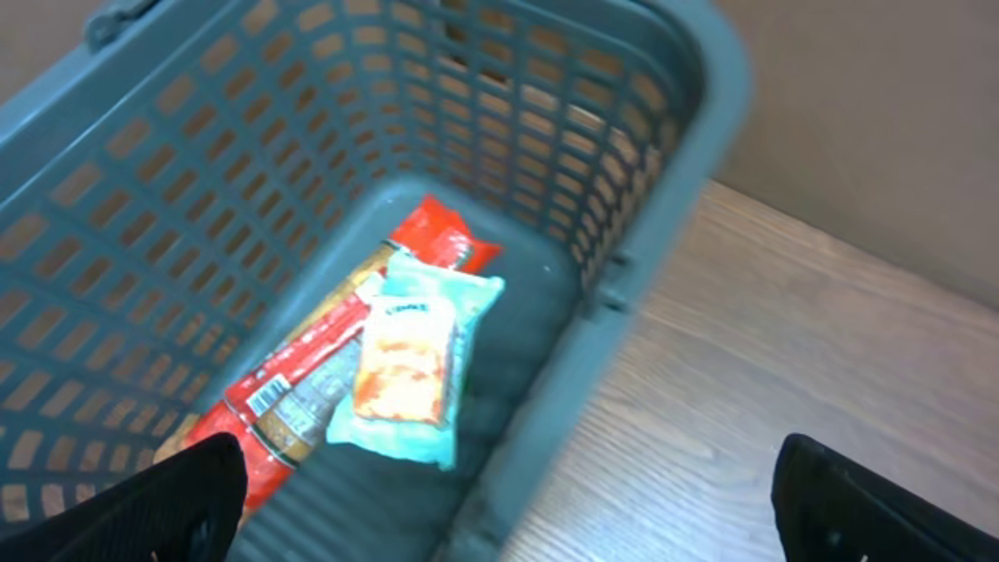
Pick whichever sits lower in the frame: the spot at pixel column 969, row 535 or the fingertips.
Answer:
In the frame, the spot at pixel column 969, row 535 appears lower than the fingertips.
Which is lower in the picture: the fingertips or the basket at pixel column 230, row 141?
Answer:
The fingertips are lower in the picture.
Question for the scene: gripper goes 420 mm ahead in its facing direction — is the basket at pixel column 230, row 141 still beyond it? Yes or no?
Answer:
No.
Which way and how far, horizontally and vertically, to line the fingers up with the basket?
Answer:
Go 179 mm left and 10 mm up.
